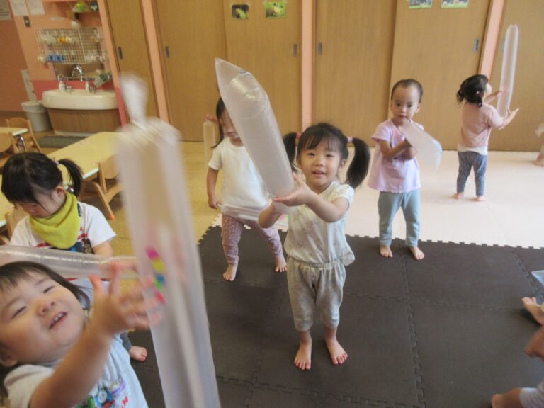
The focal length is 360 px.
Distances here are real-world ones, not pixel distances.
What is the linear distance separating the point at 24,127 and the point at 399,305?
4448 mm

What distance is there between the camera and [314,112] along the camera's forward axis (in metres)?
4.45

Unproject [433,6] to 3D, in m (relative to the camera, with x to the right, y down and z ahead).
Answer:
(1.65, -2.02, 3.71)

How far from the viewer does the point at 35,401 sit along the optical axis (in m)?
0.61

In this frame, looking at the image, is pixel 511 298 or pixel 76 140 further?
pixel 76 140

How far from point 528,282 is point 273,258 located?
145 cm

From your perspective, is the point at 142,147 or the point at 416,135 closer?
the point at 142,147

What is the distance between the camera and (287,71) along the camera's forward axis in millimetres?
4348

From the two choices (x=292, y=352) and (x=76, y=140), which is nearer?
(x=292, y=352)

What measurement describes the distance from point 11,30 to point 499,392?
792 cm

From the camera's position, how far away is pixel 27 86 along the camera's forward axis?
6.07 m

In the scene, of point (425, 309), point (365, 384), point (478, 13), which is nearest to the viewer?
point (365, 384)

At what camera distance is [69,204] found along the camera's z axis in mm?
1315

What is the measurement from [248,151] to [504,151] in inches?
161

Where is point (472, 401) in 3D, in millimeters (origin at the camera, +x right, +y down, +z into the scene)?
(779, 768, 1406)

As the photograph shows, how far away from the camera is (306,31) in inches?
161

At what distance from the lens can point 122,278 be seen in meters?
0.68

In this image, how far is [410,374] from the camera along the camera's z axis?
1521 millimetres

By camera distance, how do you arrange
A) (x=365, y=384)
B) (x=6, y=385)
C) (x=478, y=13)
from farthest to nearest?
1. (x=478, y=13)
2. (x=365, y=384)
3. (x=6, y=385)

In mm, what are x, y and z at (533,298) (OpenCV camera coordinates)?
(1338, 483, 1852)

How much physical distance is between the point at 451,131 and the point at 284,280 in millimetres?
3102

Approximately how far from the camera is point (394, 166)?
6.78ft

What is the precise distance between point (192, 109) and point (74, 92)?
71.8 inches
